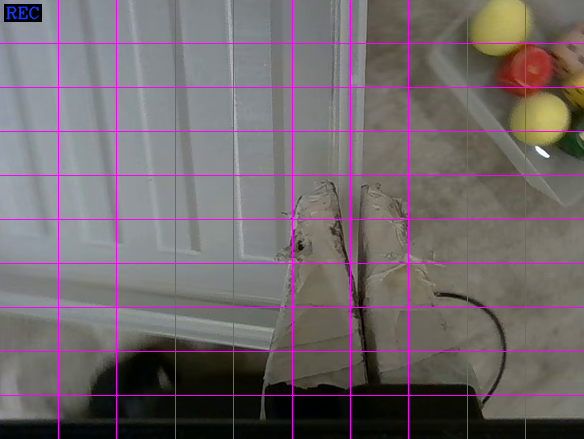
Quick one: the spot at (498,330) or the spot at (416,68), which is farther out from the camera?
The spot at (498,330)
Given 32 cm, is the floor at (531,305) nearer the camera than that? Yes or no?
No
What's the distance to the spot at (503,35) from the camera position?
44.7 cm
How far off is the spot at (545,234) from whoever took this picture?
55.1 cm
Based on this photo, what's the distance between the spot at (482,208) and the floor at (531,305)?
17.6 cm
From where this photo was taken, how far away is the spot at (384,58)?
51.0 cm
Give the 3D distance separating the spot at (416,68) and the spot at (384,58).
4.5 cm
